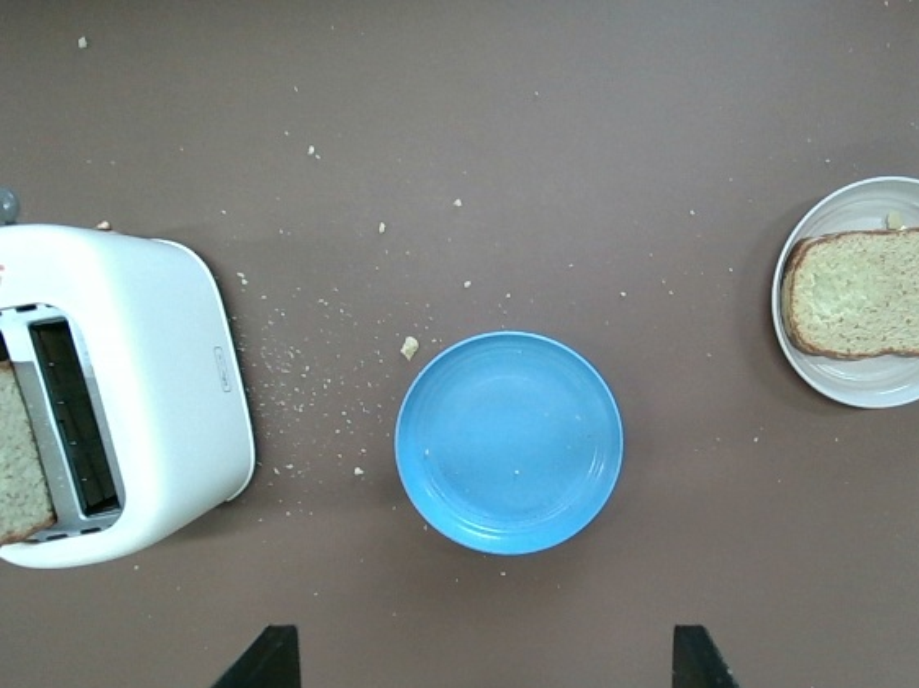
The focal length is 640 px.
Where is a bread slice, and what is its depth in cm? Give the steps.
Location: (862, 293)
Opposite edges: (864, 231), (866, 357)
Apparent size = √((866 - 864)² + (357 - 231)²) = 126 px
Real size ≈ 10.8 cm
Distance from the camera = focal length · real size / apparent size = 640 · 10.8 / 126 = 54.9 cm
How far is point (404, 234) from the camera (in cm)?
54.7
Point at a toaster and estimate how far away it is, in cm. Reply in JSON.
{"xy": [115, 326], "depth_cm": 39.8}
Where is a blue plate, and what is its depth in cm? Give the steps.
Location: (511, 450)
Opposite edges: (396, 442), (622, 442)
Apparent size = 622 - 396 = 226 px
Real size ≈ 19.7 cm
Distance from the camera = focal length · real size / apparent size = 640 · 19.7 / 226 = 55.8 cm
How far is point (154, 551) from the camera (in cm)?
57.8
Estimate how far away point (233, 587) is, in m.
0.585
